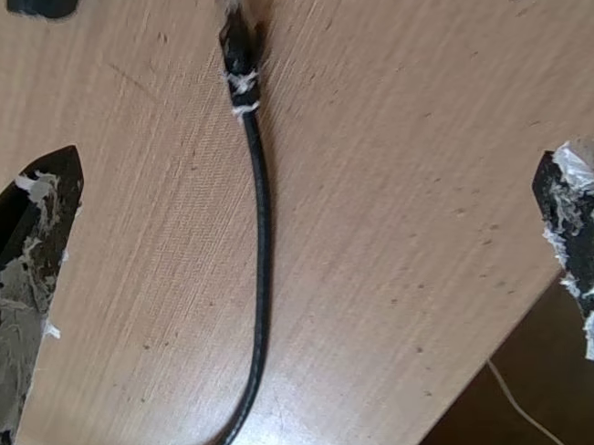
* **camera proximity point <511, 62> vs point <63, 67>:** point <511, 62>
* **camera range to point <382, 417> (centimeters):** 28.8
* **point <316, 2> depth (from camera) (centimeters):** 21.0
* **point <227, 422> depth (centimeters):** 31.2
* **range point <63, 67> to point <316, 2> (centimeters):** 11.1
